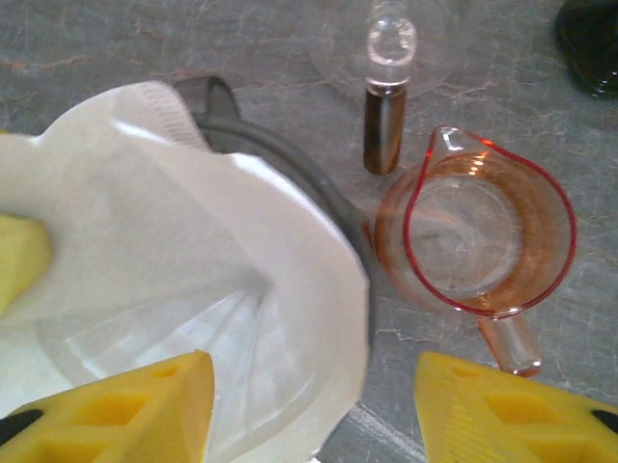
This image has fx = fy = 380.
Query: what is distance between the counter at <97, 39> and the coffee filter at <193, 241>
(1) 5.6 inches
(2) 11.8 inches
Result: 2
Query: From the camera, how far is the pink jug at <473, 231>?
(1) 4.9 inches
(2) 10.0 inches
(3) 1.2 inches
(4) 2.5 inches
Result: 2
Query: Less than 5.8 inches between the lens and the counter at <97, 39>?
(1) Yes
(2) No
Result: 2
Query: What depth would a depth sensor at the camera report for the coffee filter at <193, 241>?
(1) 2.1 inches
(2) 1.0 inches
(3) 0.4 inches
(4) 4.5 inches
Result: 4
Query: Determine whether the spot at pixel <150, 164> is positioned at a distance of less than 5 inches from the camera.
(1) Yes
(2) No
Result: 1
